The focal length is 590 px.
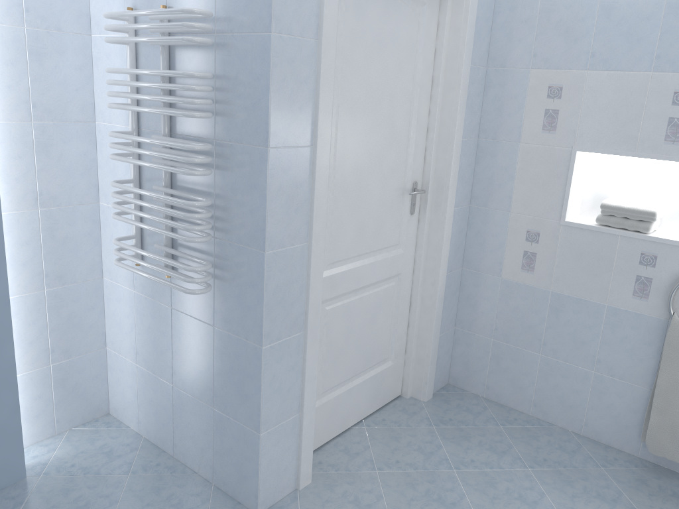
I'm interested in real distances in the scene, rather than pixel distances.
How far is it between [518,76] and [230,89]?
1.48m

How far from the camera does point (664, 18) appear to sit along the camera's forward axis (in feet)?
7.60

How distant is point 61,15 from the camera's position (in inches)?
86.8

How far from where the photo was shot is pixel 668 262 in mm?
2455

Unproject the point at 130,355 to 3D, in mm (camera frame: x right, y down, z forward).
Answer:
(-903, 436, 2538)

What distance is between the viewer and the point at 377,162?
2.47m

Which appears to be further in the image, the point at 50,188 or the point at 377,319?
the point at 377,319

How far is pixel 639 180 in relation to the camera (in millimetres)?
2647

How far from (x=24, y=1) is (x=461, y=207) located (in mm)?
2020

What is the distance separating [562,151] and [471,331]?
1025mm

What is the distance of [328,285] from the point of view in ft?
7.81

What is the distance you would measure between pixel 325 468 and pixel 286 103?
59.0 inches

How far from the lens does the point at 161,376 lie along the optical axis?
241 centimetres

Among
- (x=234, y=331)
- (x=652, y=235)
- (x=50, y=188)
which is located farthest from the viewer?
(x=652, y=235)

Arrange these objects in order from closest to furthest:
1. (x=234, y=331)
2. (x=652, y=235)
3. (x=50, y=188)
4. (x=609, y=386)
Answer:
(x=234, y=331) → (x=50, y=188) → (x=652, y=235) → (x=609, y=386)

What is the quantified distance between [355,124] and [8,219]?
136 cm

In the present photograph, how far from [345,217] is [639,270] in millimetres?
1295

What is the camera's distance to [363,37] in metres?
2.22

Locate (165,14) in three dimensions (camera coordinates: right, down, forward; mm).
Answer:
(-533, -735, 1802)

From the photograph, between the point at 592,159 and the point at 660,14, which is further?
the point at 592,159

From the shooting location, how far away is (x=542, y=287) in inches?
111

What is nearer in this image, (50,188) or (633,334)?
(50,188)

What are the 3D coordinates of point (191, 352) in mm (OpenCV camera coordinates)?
(-563, 373, 2245)
